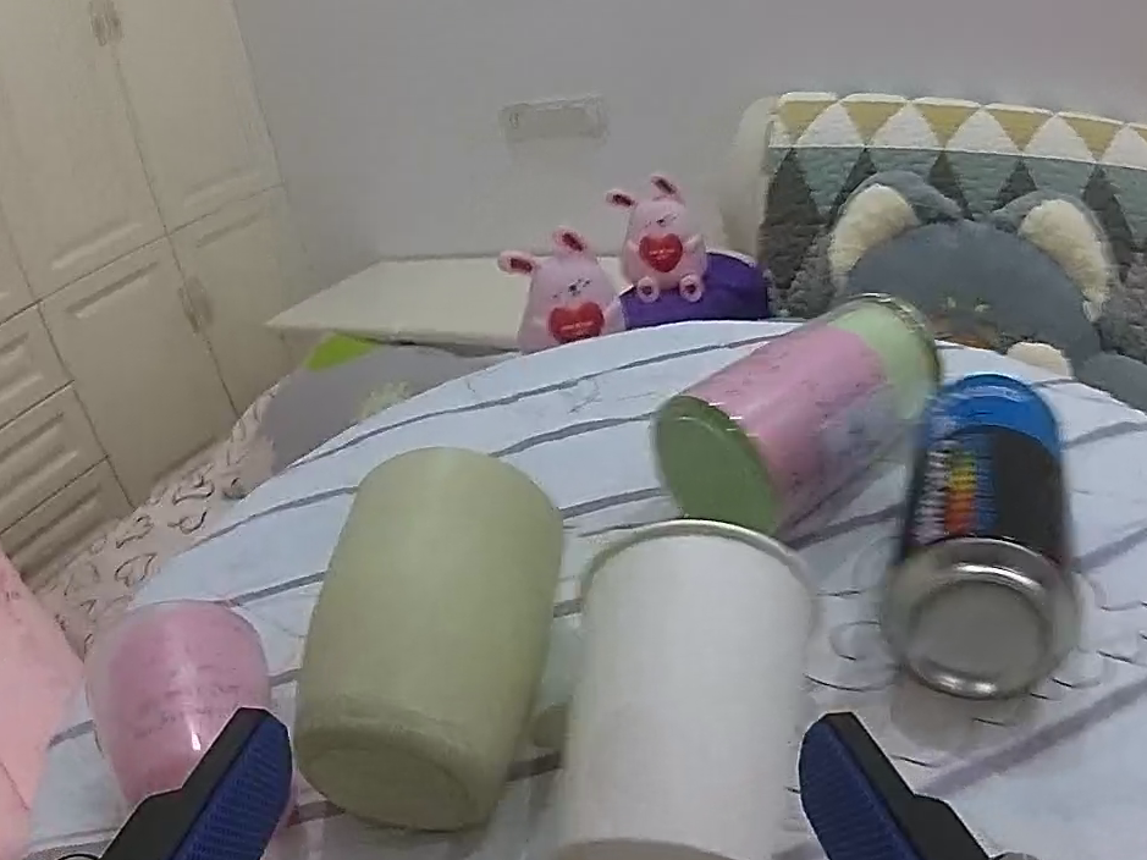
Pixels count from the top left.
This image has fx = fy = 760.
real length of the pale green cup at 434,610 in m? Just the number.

0.118

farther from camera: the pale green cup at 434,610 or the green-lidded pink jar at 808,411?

green-lidded pink jar

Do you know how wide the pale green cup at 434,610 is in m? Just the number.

0.069

